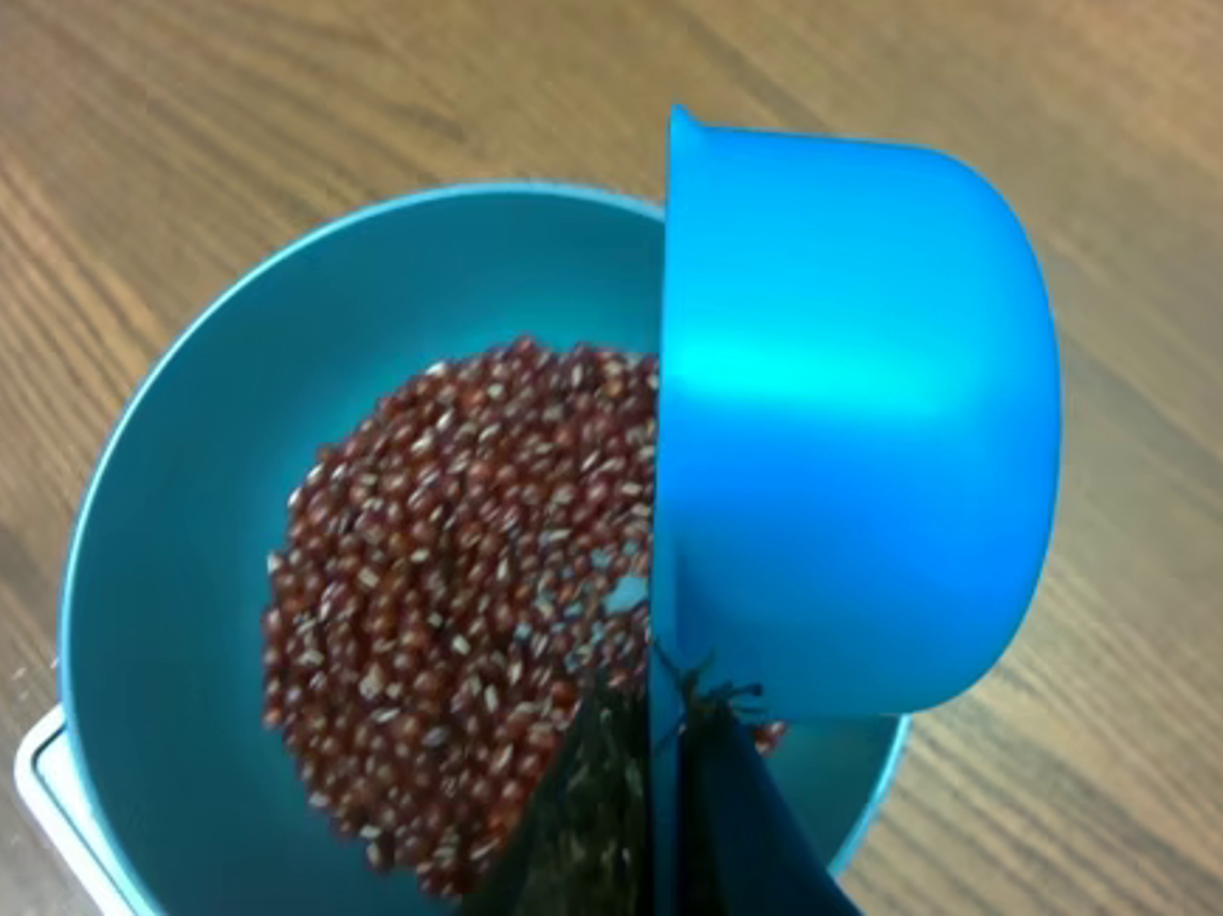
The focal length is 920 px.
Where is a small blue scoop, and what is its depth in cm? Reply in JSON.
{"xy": [860, 424], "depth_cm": 9.7}
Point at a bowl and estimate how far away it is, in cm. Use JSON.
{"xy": [472, 266], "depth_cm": 22.0}
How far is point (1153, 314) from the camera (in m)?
0.304
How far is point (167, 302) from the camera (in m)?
0.299
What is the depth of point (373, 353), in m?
0.234
